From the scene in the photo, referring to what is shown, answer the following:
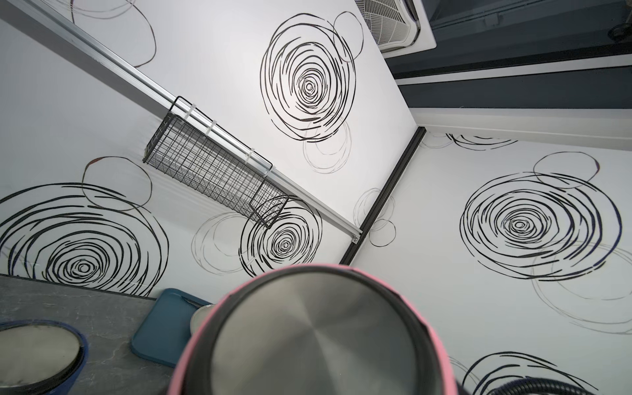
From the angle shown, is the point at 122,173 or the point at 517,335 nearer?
the point at 122,173

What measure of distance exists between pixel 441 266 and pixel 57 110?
102.5 centimetres

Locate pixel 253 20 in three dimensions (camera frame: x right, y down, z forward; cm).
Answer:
(-14.4, -40.1, 52.7)

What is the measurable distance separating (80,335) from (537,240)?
2.973 feet

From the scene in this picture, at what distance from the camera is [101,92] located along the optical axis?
43.5 cm

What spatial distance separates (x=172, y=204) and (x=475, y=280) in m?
0.876

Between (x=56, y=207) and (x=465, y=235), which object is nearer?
(x=56, y=207)

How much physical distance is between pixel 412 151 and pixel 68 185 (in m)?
1.087

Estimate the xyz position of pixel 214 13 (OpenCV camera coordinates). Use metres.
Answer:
(-0.220, -0.383, 0.484)

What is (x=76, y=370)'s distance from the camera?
5.94 inches

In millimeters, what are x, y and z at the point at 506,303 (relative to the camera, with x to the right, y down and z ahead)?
(521, 264, 594)

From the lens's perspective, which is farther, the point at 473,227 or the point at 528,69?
the point at 528,69

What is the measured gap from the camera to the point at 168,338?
1.565 feet

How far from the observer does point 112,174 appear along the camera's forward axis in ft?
1.582

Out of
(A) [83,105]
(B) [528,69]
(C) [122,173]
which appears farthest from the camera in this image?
(B) [528,69]

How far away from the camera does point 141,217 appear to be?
1.751 feet

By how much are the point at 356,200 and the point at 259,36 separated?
2.014 ft

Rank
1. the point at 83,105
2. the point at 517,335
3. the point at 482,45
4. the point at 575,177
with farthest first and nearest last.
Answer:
1. the point at 482,45
2. the point at 575,177
3. the point at 517,335
4. the point at 83,105

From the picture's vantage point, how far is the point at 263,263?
76.0 cm

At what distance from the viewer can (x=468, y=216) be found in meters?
0.739

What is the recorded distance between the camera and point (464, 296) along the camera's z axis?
66.0 centimetres

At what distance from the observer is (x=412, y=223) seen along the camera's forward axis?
85.2 centimetres

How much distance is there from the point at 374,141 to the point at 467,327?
0.635 meters
